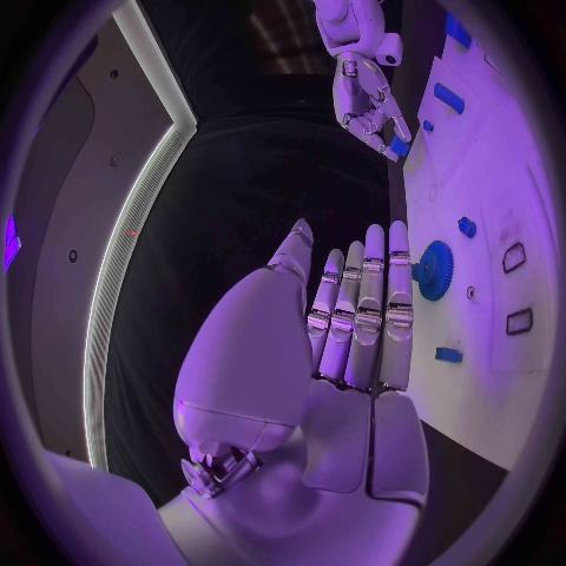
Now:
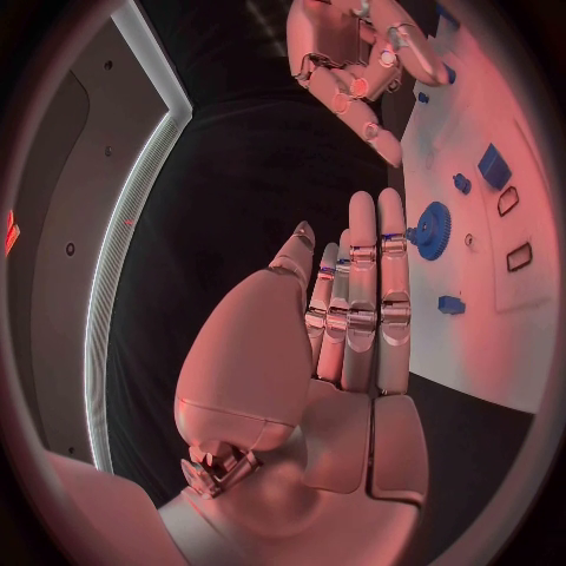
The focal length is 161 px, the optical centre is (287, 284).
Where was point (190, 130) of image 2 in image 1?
[194, 144]
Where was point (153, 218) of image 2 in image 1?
[156, 230]
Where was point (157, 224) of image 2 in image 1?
[159, 237]
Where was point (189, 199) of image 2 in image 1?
[191, 214]
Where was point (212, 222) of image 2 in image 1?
[214, 239]
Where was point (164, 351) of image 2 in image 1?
[162, 365]
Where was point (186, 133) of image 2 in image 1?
[191, 146]
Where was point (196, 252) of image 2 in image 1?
[196, 269]
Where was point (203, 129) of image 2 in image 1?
[207, 143]
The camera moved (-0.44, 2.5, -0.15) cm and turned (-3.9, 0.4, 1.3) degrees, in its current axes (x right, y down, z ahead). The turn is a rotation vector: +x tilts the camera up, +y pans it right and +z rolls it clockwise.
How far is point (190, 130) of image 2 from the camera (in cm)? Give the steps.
In image 1: (194, 144)
Lens distortion: too large to triangulate
Depth ≈ 99.3 cm
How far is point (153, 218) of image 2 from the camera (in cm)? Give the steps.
In image 1: (156, 230)
Lens distortion: too large to triangulate
Depth ≈ 79.9 cm
